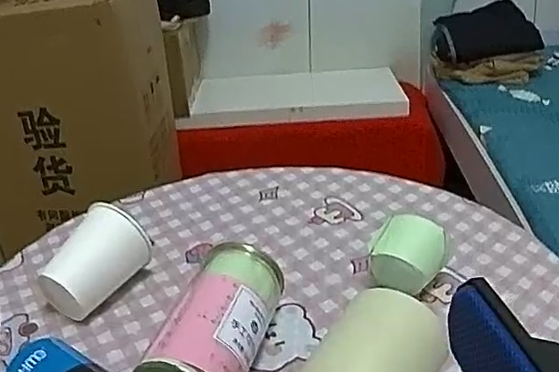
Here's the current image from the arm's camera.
Input: Looking at the gripper camera image, is the white paper cup wider than 3 centimeters?
Output: yes
Input: Centring the white paper cup horizontally in the frame: does it need to travel right or left?
Output: right
